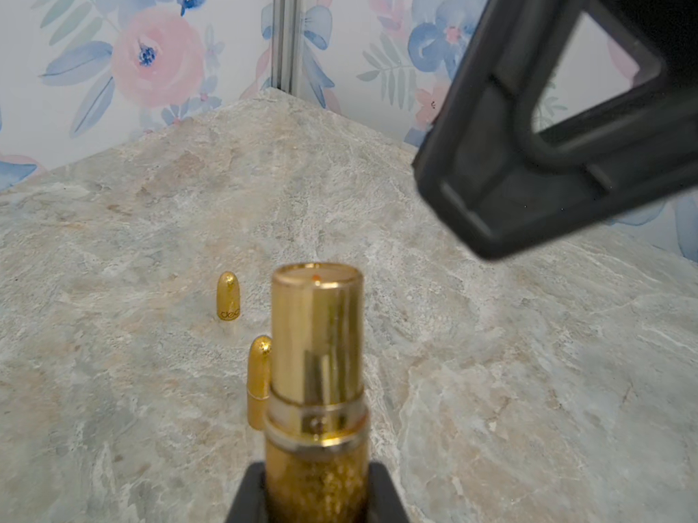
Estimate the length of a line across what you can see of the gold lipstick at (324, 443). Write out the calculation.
Actual size ≈ 1.6 cm
Opposite edges: (265, 443), (367, 443)
Size in pixels = 367 − 265 = 102 px
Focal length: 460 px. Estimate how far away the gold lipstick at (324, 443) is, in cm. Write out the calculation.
Distance from the camera = focal length × actual size / size in pixels = 460 × 1.6 / 102 = 7.2 cm
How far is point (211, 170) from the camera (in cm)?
54.5
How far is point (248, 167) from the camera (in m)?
0.560
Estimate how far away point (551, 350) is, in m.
0.383
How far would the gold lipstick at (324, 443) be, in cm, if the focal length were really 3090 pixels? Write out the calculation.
Distance from the camera = focal length × actual size / size in pixels = 3090 × 1.6 / 102 = 48.5 cm
